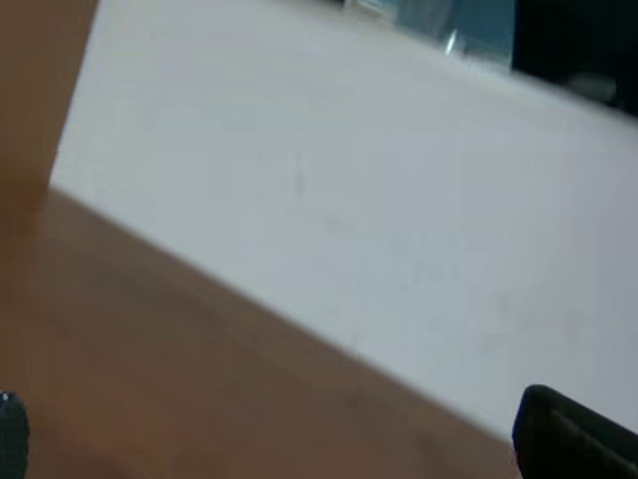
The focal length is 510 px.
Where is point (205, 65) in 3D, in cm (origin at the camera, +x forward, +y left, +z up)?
(63.6, 14.5, 22.2)

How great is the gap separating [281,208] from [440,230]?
0.195m

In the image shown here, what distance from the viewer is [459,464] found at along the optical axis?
0.523 m

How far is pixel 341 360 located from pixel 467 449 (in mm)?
159

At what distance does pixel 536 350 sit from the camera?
621 millimetres

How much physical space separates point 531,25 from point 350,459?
493 mm

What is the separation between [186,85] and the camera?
2.122 ft

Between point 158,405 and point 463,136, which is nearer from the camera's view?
point 158,405

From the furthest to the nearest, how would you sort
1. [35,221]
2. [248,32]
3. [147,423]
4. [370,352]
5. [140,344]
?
[370,352] > [248,32] > [35,221] > [140,344] > [147,423]

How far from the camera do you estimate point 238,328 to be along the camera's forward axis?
56.7 cm

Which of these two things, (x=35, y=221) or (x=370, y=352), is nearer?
(x=35, y=221)

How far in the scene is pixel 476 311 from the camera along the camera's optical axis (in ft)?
2.057

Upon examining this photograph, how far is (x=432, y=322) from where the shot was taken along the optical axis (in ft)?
2.102

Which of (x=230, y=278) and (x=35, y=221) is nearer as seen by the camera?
(x=35, y=221)

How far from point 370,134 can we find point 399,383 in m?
0.294

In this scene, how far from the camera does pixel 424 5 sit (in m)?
0.602

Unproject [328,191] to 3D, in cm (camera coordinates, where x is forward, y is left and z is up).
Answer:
(63.5, -1.0, 5.9)

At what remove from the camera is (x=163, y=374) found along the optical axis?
1.445 ft

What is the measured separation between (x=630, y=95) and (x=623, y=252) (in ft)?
0.554

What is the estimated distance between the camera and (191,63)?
639 mm

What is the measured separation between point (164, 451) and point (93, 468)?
5.5cm

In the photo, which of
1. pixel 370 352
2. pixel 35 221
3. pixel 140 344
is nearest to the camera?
pixel 140 344

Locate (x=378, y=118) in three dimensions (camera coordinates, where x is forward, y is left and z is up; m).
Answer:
(0.607, -0.068, 0.141)
